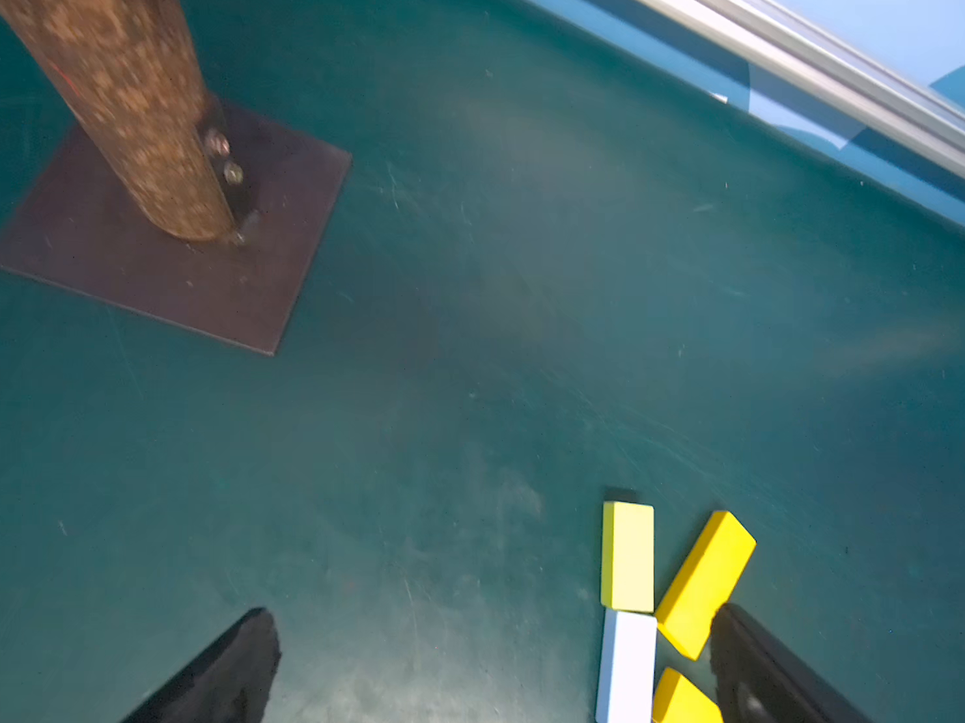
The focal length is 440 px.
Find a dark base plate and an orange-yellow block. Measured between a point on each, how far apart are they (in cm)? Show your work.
Dark base plate: at (77, 239), depth ≈ 23.3 cm
Orange-yellow block: at (702, 586), depth ≈ 28.1 cm
Gap in the image plane ≈ 40.8 cm
Depth gap = 28.1 − 23.3 = 4.8 cm
Total distance = √(gap in the image plane² + depth gap²) = √(40.8² + 4.8²) = 41.1 cm
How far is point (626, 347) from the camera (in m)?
0.32
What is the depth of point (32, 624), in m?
0.20
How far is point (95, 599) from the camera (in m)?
0.20
